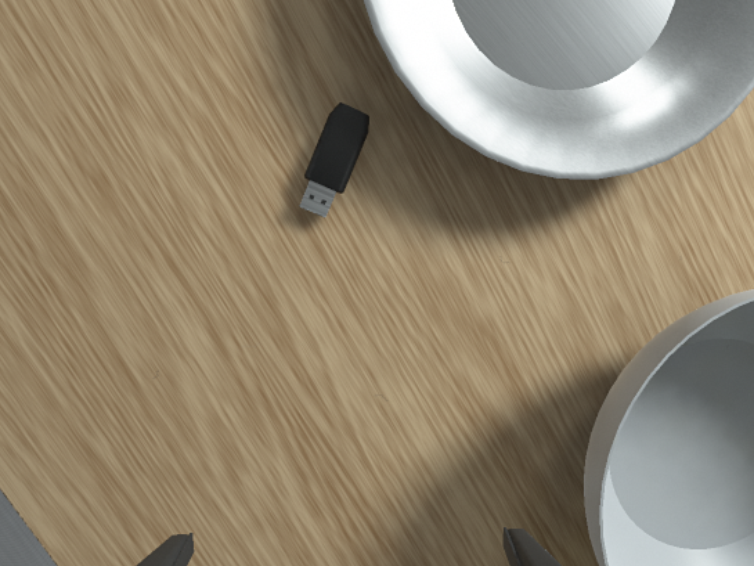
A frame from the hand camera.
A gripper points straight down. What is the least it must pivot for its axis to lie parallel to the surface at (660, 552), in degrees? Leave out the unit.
53
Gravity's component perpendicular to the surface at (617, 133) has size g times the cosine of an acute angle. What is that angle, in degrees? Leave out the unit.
31
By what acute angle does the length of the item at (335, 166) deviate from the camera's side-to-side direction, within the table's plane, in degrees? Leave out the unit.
67
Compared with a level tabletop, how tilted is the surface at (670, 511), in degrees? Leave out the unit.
0
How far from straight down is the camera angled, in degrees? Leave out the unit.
9
